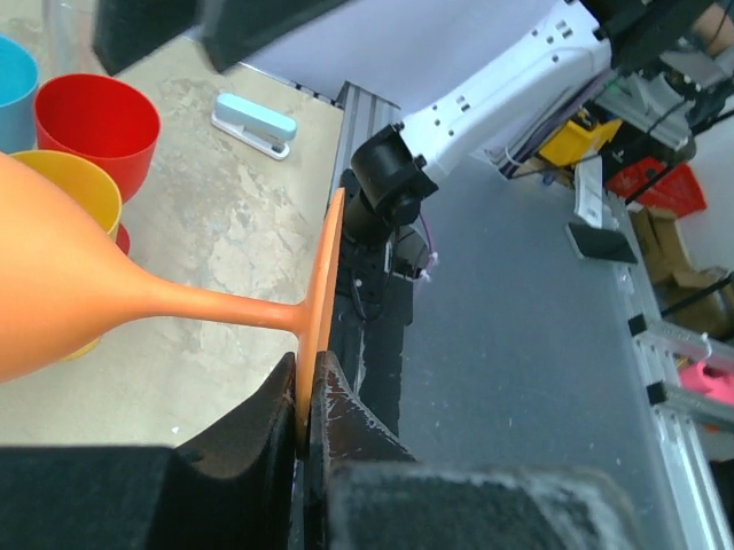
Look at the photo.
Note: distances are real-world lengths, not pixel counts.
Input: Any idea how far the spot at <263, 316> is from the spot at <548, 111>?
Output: 0.753 metres
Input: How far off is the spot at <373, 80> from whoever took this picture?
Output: 0.792 metres
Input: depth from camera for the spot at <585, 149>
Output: 0.889 metres
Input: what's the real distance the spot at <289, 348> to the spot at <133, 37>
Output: 0.360 metres
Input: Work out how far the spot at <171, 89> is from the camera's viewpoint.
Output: 0.618 metres
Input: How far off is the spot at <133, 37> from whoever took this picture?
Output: 0.185 metres
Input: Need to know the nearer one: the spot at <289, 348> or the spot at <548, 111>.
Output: the spot at <289, 348>
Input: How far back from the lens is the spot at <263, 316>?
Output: 0.134 metres
